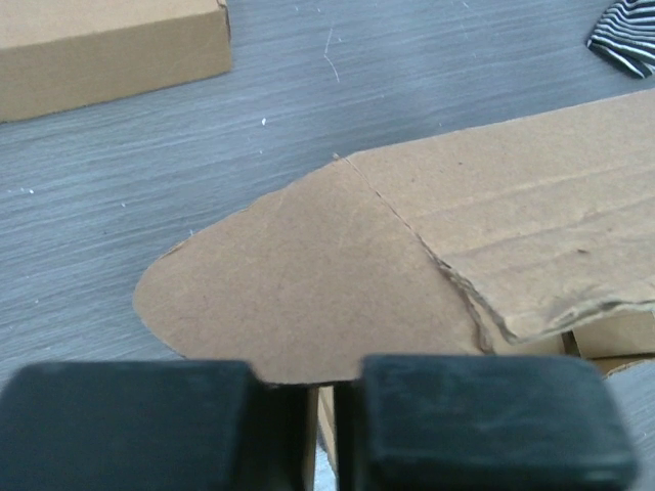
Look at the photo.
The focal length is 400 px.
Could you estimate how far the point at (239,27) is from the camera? 355 mm
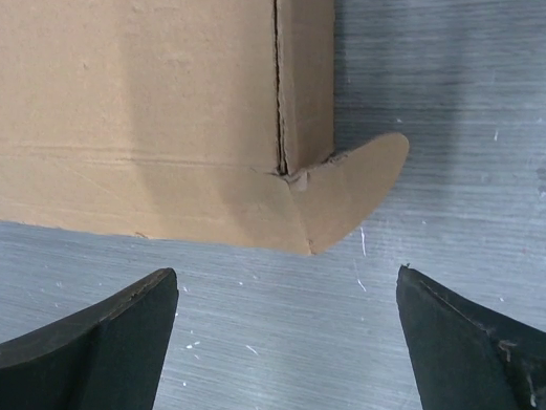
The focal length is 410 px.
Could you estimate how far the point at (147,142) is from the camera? 177 mm
